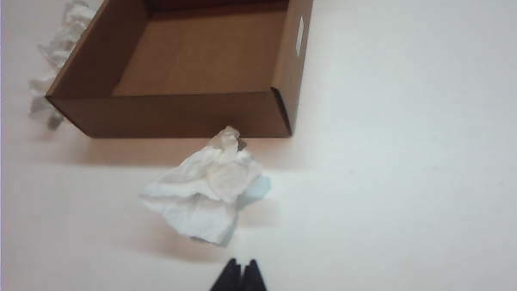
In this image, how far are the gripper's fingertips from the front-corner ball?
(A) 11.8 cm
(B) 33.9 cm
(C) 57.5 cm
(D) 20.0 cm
(D)
